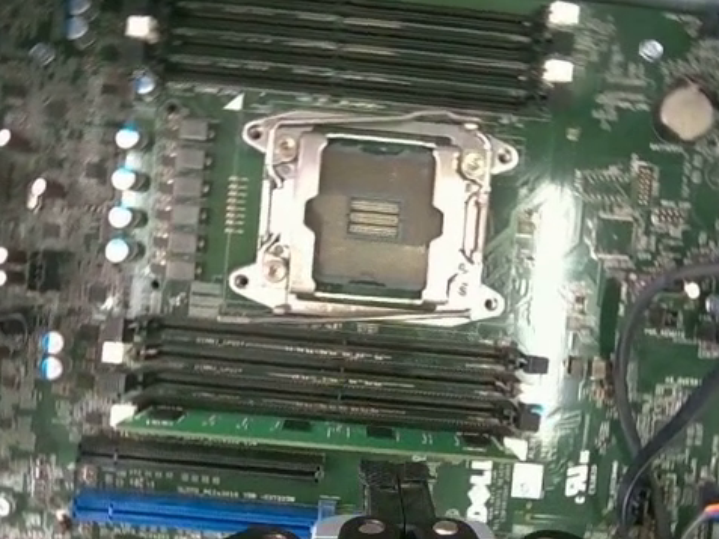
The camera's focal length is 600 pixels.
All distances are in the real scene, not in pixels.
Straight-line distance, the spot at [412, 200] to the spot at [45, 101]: 0.142 metres.
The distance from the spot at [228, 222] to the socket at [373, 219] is 0.054 metres.
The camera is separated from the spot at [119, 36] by 0.221 metres.
